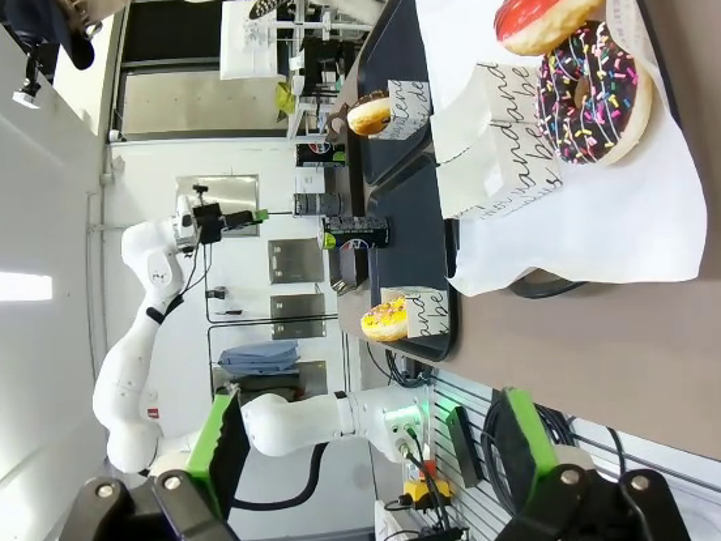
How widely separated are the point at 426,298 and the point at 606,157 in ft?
1.101

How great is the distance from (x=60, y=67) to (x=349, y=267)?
142.95 inches

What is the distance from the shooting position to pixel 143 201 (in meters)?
3.585

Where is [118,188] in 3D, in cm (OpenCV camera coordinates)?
(-201.2, -67.3, 353.7)

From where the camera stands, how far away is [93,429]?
298.7 centimetres

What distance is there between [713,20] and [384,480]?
1.474 metres

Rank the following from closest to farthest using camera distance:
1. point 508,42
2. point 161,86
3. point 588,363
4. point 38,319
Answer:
1. point 508,42
2. point 588,363
3. point 38,319
4. point 161,86

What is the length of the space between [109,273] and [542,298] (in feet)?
12.610

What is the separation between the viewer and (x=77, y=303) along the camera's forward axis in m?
2.999

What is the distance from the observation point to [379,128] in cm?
60.6

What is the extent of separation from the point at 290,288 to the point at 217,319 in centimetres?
65.6

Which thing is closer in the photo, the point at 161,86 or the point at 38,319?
the point at 38,319

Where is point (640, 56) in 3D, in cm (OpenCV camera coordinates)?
(15.4, -11.6, 20.8)

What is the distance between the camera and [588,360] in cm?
33.1

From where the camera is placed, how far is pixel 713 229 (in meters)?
0.213

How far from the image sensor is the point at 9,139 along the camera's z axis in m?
2.196

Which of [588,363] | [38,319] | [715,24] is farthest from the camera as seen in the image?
[38,319]

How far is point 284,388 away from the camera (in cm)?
374.5

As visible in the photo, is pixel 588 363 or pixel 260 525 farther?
pixel 260 525

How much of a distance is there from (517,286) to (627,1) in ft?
0.848

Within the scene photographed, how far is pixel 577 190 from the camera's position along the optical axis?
31.6cm

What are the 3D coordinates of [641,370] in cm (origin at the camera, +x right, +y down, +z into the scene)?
(18.9, 6.8, 27.4)

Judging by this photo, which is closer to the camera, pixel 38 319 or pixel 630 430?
pixel 630 430
